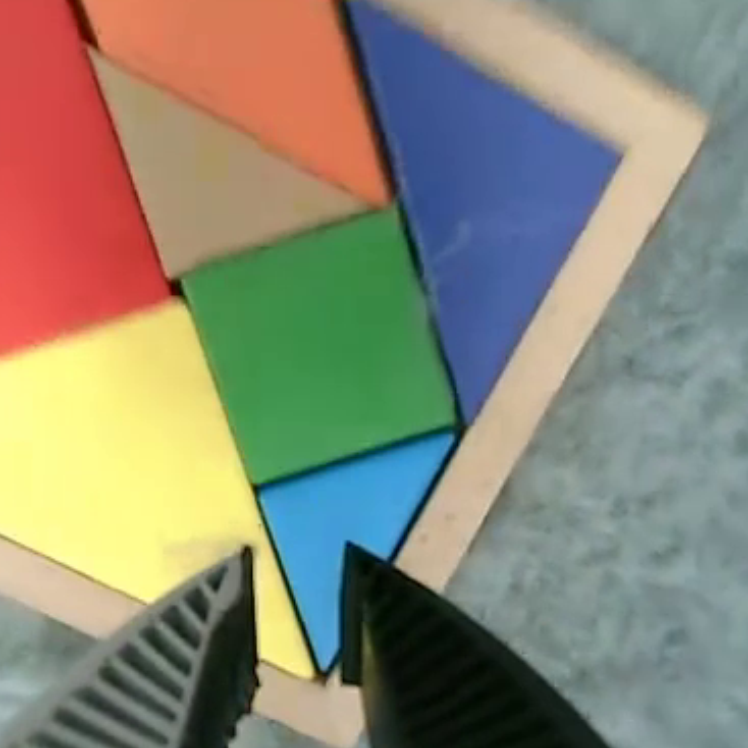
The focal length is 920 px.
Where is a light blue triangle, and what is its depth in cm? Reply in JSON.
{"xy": [361, 500], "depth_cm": 15.3}
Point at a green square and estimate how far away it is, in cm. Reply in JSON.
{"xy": [310, 321], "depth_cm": 14.4}
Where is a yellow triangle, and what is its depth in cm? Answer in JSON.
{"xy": [84, 447], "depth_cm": 15.1}
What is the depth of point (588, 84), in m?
0.135
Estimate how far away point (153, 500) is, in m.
0.153
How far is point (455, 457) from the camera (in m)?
0.152
